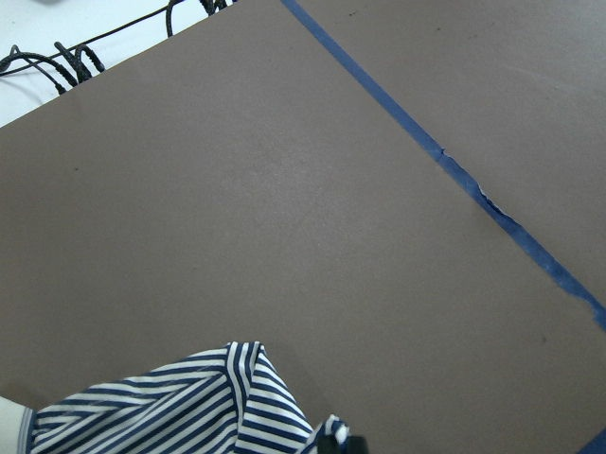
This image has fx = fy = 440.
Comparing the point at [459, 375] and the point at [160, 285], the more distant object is the point at [160, 285].
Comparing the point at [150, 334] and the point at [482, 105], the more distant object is the point at [482, 105].
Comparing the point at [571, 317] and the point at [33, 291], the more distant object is the point at [33, 291].
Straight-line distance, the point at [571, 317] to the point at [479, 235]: 6.5 cm.
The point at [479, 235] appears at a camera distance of 26.7 cm.
